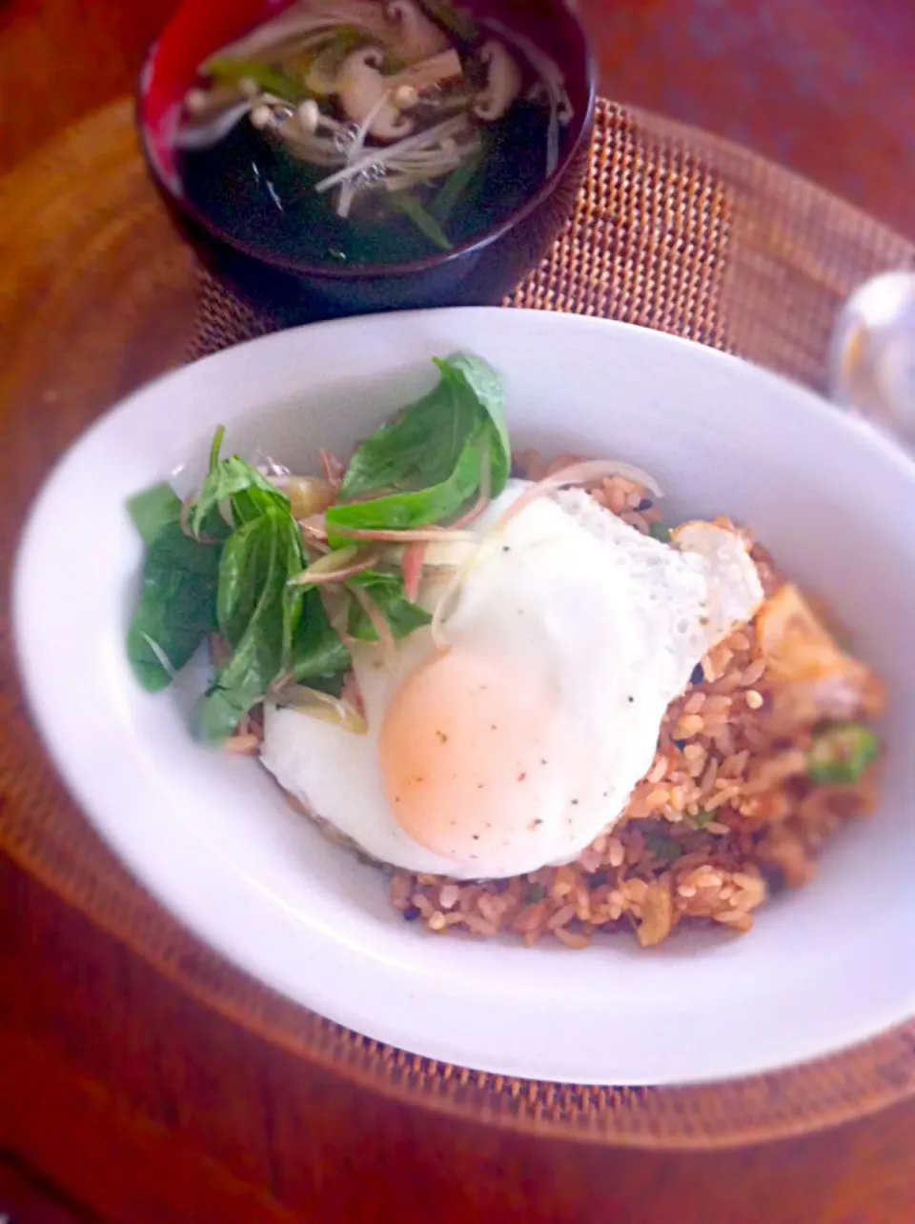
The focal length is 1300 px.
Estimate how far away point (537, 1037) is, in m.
0.271
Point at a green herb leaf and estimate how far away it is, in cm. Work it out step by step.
Location: (254, 634)
Edge pixels: (224, 737), (278, 514)
Apparent size = √((278 - 224)² + (737 - 514)²) = 229 px
Actual size ≈ 5.0 cm
Depth = focal length × actual size / apparent size = 1300 × 5.0 / 229 = 28.4 cm
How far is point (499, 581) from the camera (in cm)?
28.5
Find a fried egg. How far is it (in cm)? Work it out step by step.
Location: (523, 691)
Edge pixels: (339, 830), (725, 529)
Apparent size = √((725 - 339)² + (830 - 529)²) = 489 px
Actual size ≈ 10.7 cm
Depth = focal length × actual size / apparent size = 1300 × 10.7 / 489 = 28.4 cm
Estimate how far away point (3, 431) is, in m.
0.326
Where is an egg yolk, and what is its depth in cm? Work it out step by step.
Location: (467, 754)
Edge pixels: (462, 862), (474, 653)
Apparent size = √((474 - 462)² + (862 - 653)²) = 209 px
Actual size ≈ 4.4 cm
Depth = focal length × actual size / apparent size = 1300 × 4.4 / 209 = 27.4 cm
